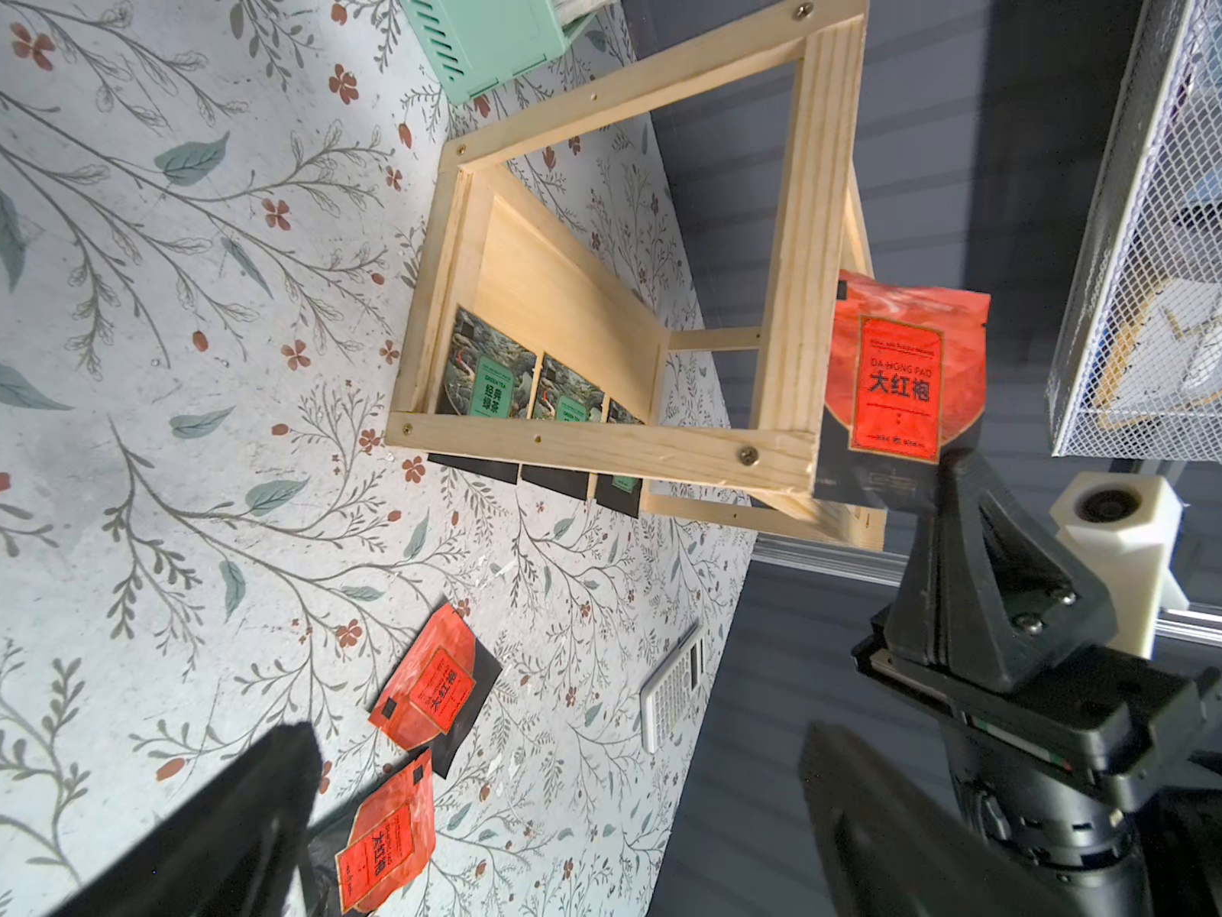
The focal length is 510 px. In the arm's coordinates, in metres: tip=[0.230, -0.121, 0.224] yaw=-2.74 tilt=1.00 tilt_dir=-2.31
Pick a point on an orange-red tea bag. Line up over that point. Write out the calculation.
Orange-red tea bag: pixel (905, 374)
Spot straight below the gripper: (145, 555)
Error right in the picture ≈ 0.171 m
Error up in the picture ≈ 0.068 m
Picture right, in the arm's axes = (cos(yaw), sin(yaw)) = (cos(-2.74), sin(-2.74)) = (-0.920, -0.391)
Picture up, in the arm's axes = (-sin(yaw), cos(yaw)) = (0.391, -0.920)
Move = error right × picture right + error up × picture up = 0.171 × (-0.920, -0.391) + 0.068 × (0.391, -0.920) = (-0.131, -0.129) m
Target = tip + move = (0.230, -0.121) + (-0.131, -0.129) = (0.099, -0.250) m
Length of the move = √((-0.131)² + (-0.129)²) = 0.184 m
Lined up already (within 0.02 m)? 0.184 ≥ 0.02, so no
